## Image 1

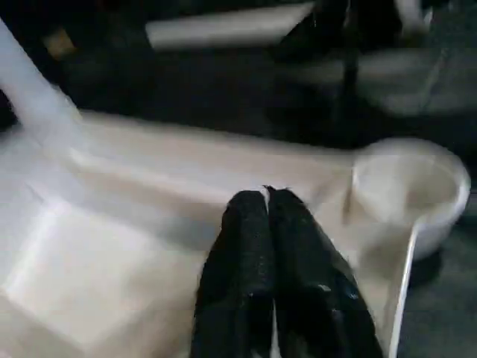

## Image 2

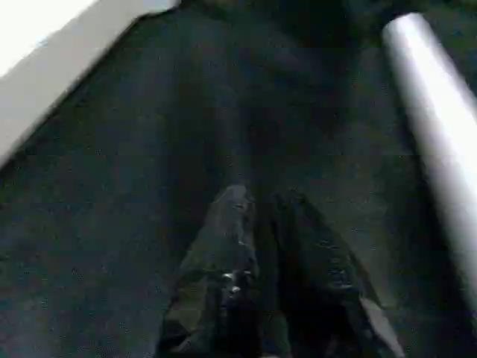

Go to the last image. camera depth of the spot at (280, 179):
16.4 cm
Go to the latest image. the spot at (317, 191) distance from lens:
16.4 cm
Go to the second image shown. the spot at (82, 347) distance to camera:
9.5 cm
